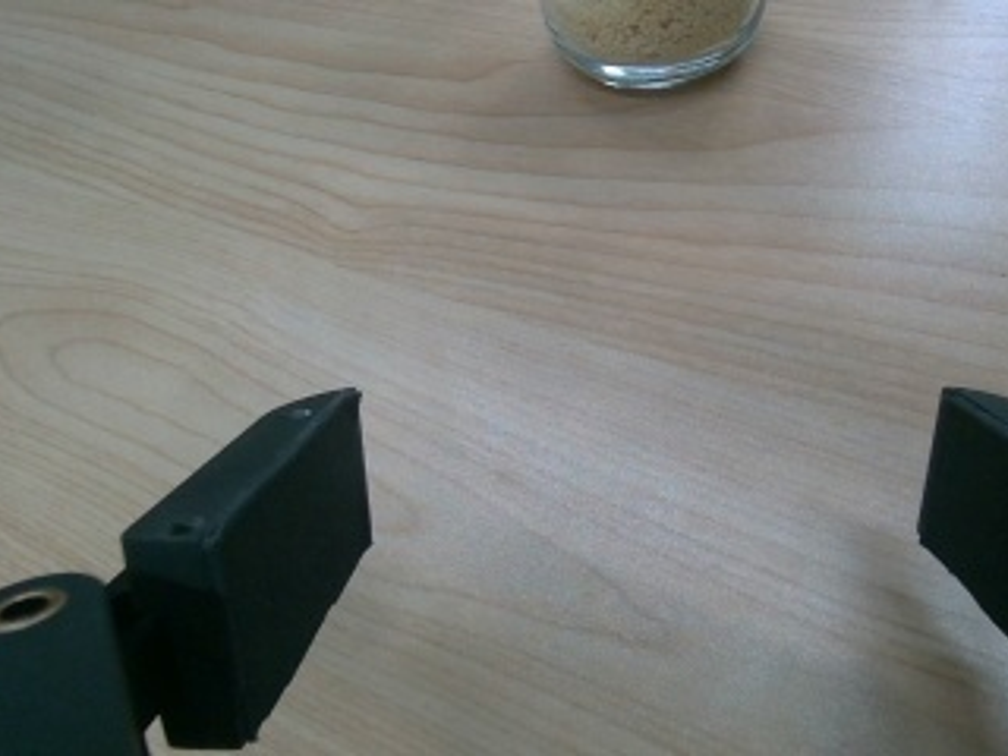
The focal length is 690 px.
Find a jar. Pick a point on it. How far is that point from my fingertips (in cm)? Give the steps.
Where the fingertips would meet: pixel (641, 417), depth ≈ 11.2 cm
Jar: pixel (641, 42), depth ≈ 16.6 cm
Ahead = object depth − fingertip depth = 16.6 − 11.2 = 5.4 cm
Right of the fingertips ≈ 0.4 cm
Down from the fingertips ≈ -8.8 cm
Total distance = √(ahead² + right² + down²) = √(5.4² + 0.4² + (-8.8)²) = 10.3 cm
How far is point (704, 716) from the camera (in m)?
0.102
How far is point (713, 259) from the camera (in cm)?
15.0
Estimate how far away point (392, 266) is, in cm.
16.0
